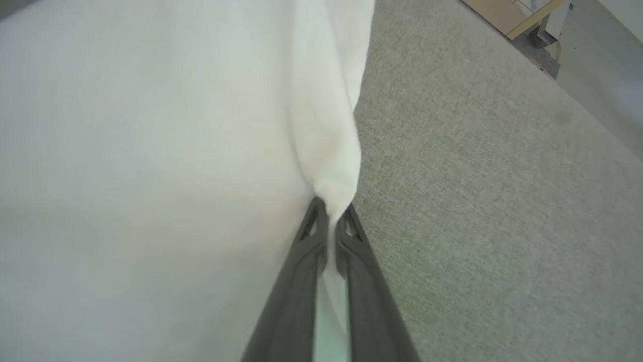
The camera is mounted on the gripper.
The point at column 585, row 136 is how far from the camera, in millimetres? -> 139 millimetres.
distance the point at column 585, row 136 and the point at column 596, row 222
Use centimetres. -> 5 centimetres.
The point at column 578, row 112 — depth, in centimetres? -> 14 centimetres.
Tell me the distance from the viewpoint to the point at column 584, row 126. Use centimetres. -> 14 centimetres.
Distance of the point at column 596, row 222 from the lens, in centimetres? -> 13 centimetres.
